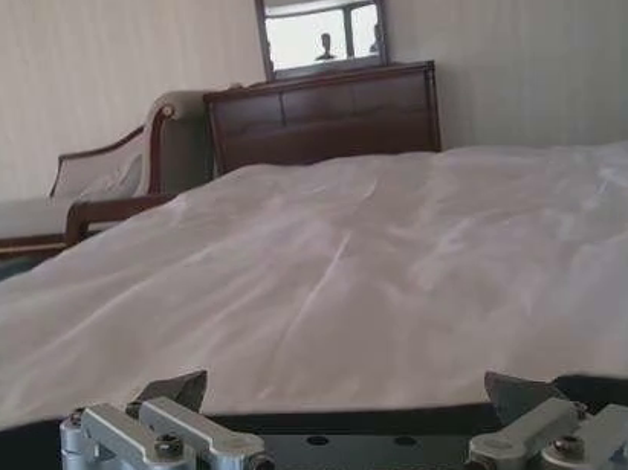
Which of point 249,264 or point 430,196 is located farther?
point 430,196

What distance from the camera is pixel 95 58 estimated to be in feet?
11.613

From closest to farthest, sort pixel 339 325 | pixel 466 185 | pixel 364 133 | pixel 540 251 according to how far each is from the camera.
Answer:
pixel 339 325, pixel 540 251, pixel 466 185, pixel 364 133

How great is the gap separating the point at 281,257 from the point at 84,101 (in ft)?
10.883

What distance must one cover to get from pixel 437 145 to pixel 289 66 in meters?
0.994

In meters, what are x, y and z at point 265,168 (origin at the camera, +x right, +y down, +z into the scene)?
(-0.122, -0.166, 1.509)

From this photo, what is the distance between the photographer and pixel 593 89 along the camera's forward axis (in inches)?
122.85

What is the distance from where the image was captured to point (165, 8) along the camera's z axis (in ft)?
11.190

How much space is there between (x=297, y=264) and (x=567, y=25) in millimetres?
2974

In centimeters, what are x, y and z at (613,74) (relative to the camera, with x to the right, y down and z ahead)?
(154.8, -83.4, 308.3)

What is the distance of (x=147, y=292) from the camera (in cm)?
62.8

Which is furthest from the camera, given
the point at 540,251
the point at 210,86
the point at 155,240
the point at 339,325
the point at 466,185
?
the point at 210,86

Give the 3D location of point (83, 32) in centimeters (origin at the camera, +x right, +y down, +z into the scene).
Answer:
(-134.6, -118.3, 351.4)

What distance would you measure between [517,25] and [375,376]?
3141 mm

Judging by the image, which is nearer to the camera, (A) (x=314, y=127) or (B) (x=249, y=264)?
(B) (x=249, y=264)

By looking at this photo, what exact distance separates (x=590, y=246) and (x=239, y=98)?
8.539 feet

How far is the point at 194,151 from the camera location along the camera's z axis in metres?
3.236

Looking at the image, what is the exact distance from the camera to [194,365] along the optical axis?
455 millimetres

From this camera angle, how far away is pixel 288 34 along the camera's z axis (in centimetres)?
331.0

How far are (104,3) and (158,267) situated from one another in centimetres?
320.9

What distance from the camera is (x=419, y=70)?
2833 millimetres

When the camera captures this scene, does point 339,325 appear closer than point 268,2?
Yes

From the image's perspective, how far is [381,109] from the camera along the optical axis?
2.903 m
